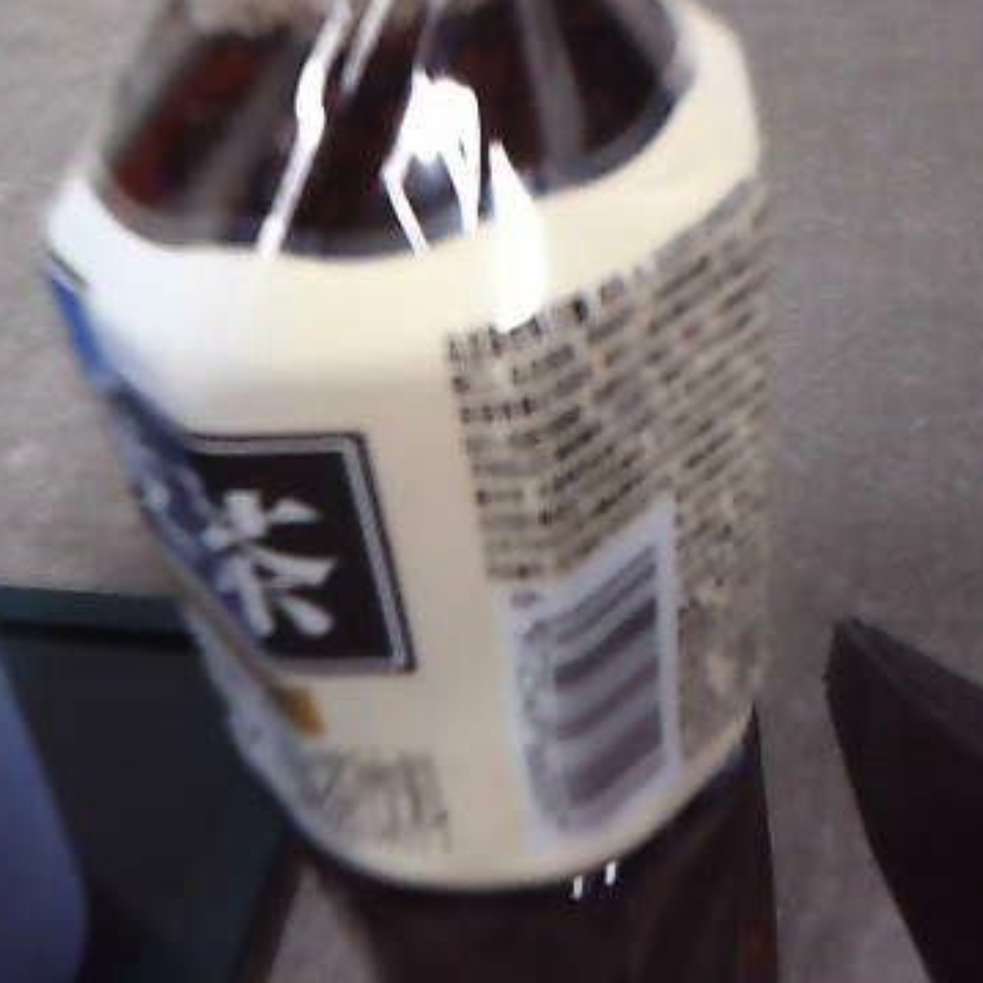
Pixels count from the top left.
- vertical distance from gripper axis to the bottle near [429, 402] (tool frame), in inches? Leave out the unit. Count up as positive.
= +1.7
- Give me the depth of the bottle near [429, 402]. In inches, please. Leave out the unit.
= 2.9
